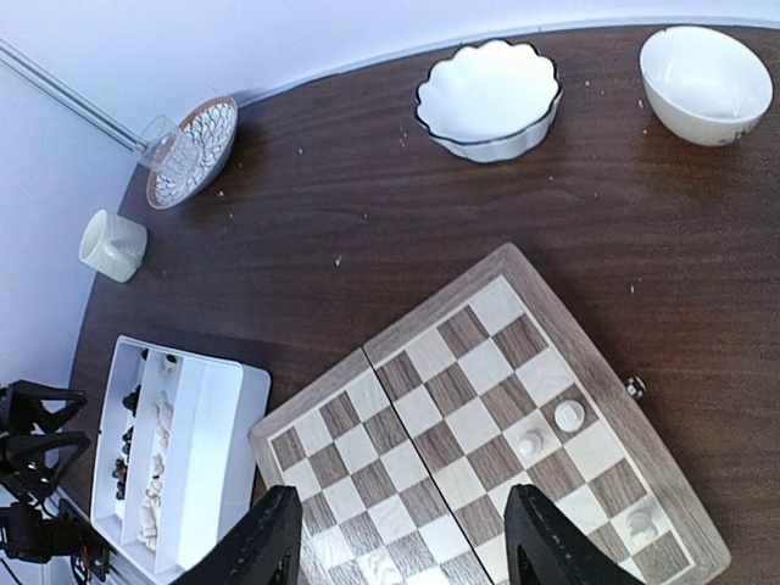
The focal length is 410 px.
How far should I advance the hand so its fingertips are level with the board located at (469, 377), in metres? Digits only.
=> 0.173
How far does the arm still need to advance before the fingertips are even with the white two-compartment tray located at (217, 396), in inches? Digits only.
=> 10.4
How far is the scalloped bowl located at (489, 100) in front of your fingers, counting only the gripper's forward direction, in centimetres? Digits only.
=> 36.3
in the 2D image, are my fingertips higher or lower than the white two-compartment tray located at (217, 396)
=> lower
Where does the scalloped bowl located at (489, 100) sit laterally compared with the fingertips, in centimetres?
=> right 9.1
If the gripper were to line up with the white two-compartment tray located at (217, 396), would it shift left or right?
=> left
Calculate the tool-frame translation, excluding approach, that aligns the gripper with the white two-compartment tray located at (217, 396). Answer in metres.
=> left 0.194 and down 0.182
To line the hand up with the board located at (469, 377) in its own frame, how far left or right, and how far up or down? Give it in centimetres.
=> right 5.0 and down 8.3
